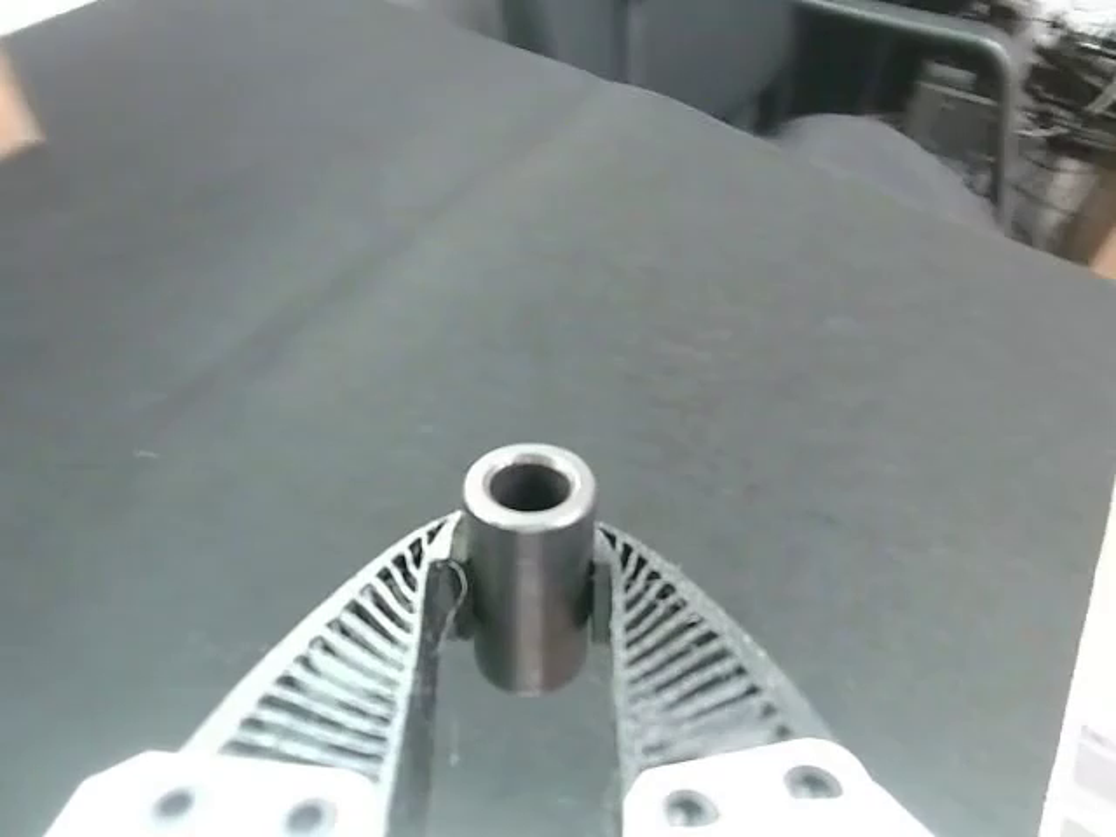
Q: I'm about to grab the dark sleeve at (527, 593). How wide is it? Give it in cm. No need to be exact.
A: 2 centimeters
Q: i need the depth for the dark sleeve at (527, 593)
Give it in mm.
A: 117 millimeters
